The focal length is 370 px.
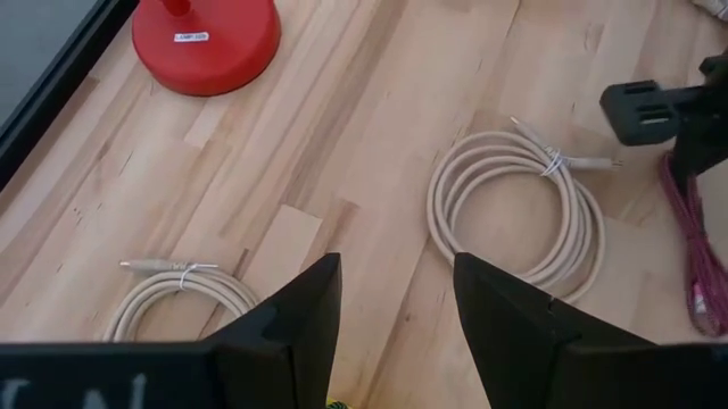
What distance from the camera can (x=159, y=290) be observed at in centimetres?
30.6

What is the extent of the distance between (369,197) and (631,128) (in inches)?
8.31

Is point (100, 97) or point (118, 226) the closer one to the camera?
point (118, 226)

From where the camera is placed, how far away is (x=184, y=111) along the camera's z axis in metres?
0.367

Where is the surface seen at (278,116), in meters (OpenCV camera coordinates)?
(-0.088, -0.091, 0.365)

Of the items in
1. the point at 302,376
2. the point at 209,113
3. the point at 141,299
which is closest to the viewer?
the point at 302,376

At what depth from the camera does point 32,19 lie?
1470 millimetres

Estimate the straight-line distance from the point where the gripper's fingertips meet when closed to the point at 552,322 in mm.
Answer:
50

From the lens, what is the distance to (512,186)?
343mm

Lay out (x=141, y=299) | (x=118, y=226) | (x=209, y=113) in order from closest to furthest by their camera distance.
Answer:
1. (x=141, y=299)
2. (x=118, y=226)
3. (x=209, y=113)

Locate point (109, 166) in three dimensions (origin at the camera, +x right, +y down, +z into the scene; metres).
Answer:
(-0.248, -0.040, 0.352)

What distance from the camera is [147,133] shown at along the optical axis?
0.361 metres

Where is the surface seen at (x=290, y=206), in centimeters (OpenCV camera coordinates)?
(-7.0, -0.2, 34.0)

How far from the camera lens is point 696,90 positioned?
27.1 centimetres

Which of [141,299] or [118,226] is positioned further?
[118,226]

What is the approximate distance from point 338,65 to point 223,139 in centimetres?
13.8

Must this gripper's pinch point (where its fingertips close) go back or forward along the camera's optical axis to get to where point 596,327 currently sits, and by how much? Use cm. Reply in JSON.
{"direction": "back", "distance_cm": 4.7}

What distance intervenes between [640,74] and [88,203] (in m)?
0.560

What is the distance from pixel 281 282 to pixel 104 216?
18.0 centimetres

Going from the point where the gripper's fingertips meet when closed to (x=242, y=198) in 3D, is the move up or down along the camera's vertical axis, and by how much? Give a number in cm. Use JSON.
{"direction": "up", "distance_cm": 2.8}

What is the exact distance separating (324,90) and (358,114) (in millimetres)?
44

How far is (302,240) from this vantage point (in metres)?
0.331

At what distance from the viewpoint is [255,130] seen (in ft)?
1.185

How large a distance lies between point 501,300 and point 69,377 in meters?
0.070

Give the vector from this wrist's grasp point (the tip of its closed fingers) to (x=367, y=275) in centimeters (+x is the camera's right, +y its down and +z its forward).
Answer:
(-0.9, 4.0, 21.2)

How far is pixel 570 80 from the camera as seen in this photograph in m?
0.373
